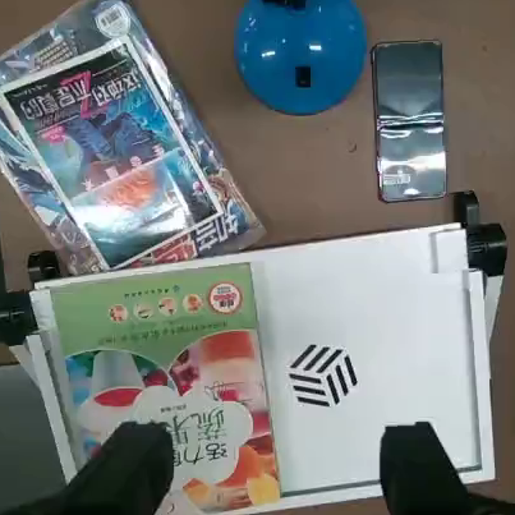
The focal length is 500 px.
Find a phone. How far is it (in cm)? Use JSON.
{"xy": [409, 87], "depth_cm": 53.0}
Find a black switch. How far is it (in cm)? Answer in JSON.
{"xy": [300, 72], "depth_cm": 49.6}
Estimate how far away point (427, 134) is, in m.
0.539
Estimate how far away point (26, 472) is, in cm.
60.5
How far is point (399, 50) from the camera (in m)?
0.523
